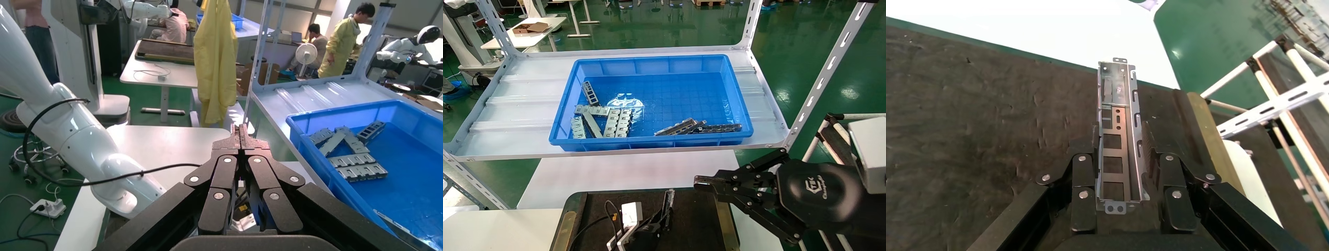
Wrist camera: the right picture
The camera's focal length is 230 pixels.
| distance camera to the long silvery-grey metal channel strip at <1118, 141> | 171 mm. |
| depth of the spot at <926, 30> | 192 mm. |
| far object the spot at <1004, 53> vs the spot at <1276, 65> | The spot at <1276, 65>. |
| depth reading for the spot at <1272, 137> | 1406 mm. |
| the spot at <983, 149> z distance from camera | 170 mm. |
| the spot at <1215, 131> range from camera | 323 mm. |
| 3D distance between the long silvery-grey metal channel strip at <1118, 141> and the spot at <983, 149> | 102 mm. |
